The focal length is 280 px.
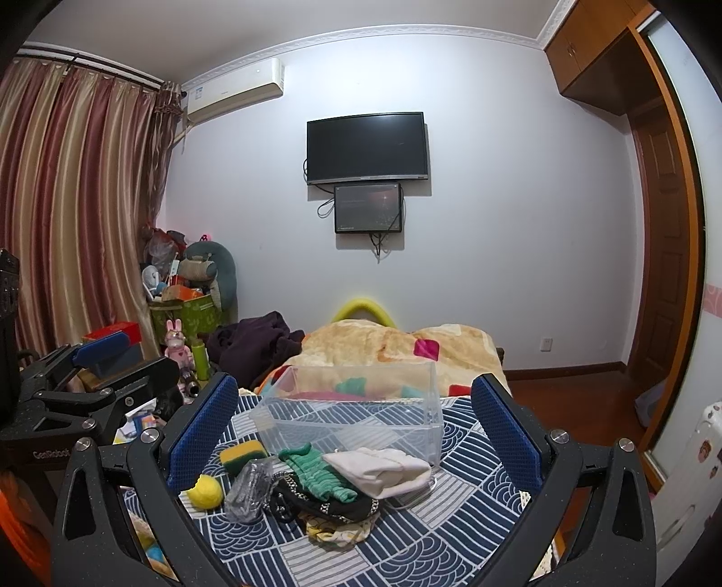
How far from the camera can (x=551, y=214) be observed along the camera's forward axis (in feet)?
4.45

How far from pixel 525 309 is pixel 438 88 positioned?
4.947 feet

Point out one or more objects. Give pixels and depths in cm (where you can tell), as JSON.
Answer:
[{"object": "yellow ball", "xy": [205, 492], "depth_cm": 23.9}, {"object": "yellow-green sponge", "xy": [244, 455], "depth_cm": 30.7}, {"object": "white sock", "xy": [384, 470], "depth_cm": 24.1}, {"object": "beige blanket", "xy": [397, 348], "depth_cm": 87.4}, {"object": "clear plastic bin", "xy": [420, 434]}]

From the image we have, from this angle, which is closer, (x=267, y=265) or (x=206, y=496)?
(x=206, y=496)

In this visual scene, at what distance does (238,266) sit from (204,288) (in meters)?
0.29

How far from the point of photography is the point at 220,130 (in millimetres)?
1650

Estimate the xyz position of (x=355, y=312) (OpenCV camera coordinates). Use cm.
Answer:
(1.5, 7.6, 170.6)

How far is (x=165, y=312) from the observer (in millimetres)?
1475

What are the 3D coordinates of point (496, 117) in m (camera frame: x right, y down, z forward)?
(0.898, -1.139, 1.296)

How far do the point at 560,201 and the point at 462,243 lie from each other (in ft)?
2.50

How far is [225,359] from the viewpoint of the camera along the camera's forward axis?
0.84 meters

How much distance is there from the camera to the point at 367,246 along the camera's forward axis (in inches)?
64.48

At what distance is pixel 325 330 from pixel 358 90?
151.2 centimetres

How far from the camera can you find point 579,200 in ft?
4.21

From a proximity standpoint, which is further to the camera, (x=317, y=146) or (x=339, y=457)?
(x=317, y=146)

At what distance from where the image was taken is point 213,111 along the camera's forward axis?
158.3cm

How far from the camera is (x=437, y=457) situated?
0.969ft
